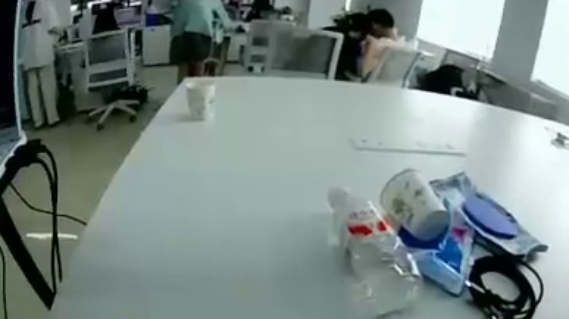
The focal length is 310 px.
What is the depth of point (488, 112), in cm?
113.9
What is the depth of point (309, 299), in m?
0.306
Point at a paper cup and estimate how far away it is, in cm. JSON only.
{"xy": [412, 205], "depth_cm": 37.1}
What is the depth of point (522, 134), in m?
0.962
